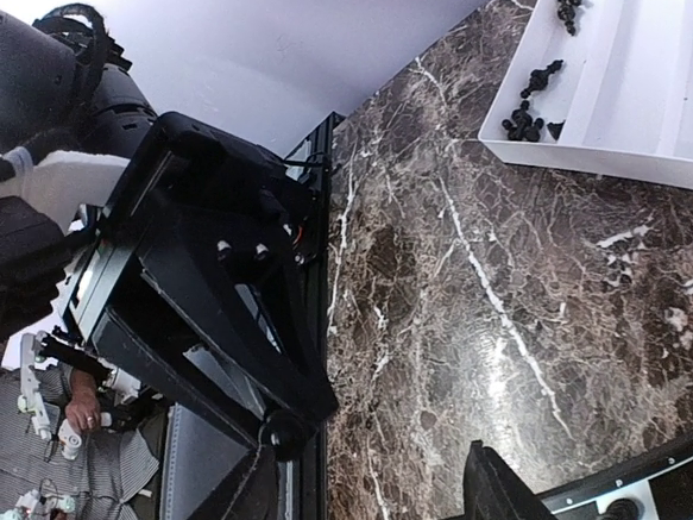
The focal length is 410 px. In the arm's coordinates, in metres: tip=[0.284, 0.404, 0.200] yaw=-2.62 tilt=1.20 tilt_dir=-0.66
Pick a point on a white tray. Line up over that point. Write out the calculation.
White tray: pixel (654, 93)
Going straight down, the gripper lands at: (585, 468)
Gap right in the picture: about 0.141 m
Gap up in the picture: about 0.242 m
Picture right, in the arm's axes = (cos(yaw), sin(yaw)) = (cos(-2.62), sin(-2.62)) = (-0.867, -0.498)
Picture up, in the arm's axes = (-sin(yaw), cos(yaw)) = (0.498, -0.867)
Move = gap right * picture right + gap up * picture up = 0.141 * (-0.867, -0.498) + 0.242 * (0.498, -0.867) = (-0.002, -0.280) m
Goal = tip + move = (0.284, 0.404) + (-0.002, -0.280) = (0.282, 0.124) m
Length of the move = sqrt((-0.002)^2 + (-0.280)^2) = 0.280 m
Lined up before moving (within 0.02 m)? 0.280 >= 0.02, so no
